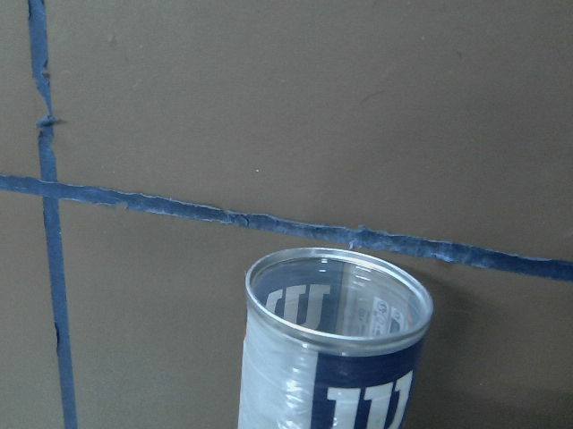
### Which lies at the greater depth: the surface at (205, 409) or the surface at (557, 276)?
The surface at (205, 409).

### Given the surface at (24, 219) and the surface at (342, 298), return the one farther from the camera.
The surface at (24, 219).

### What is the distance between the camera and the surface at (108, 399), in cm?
About 26.9 cm.

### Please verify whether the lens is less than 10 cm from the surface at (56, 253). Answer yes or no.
No.

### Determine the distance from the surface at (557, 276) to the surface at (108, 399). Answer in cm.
About 26.8 cm.

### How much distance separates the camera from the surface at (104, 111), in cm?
About 21.2 cm.

